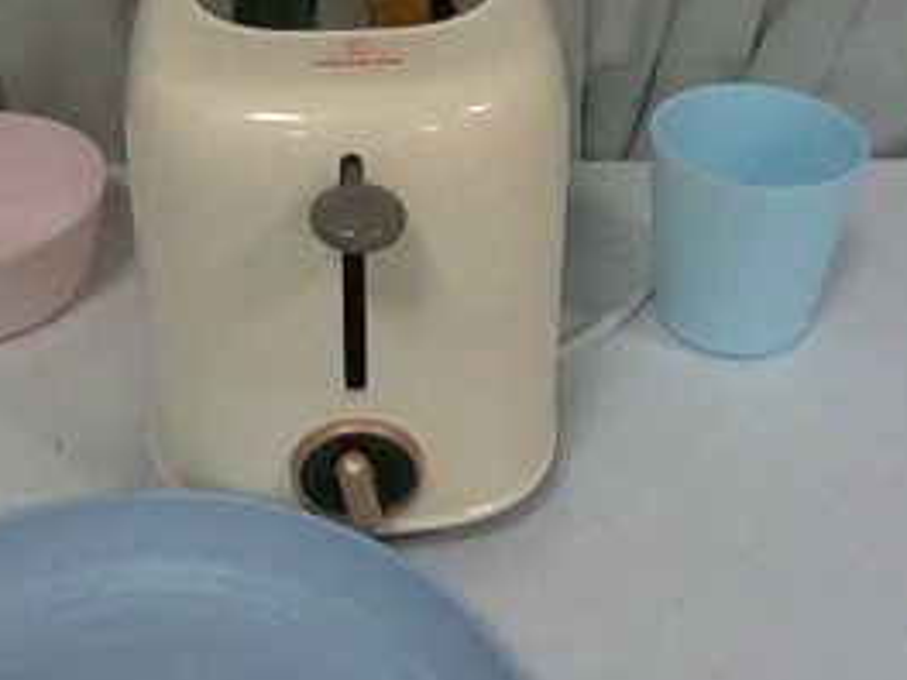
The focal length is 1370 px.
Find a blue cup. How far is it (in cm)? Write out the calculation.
Pixel: (760, 231)
Endpoints: (759, 87), (759, 355)
Size in pixels = 355 - 87 = 268 px
Actual size: about 10.1 cm
Depth = focal length * actual size / size in pixels = 1370 * 10.1 / 268 = 51.6 cm
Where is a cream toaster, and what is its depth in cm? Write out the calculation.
Pixel: (348, 183)
Endpoints: (132, 188), (565, 188)
Size in pixels = 565 - 132 = 433 px
Actual size: about 12.1 cm
Depth = focal length * actual size / size in pixels = 1370 * 12.1 / 433 = 38.3 cm
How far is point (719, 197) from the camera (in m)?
0.472
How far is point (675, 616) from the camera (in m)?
0.410
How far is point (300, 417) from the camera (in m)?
0.398
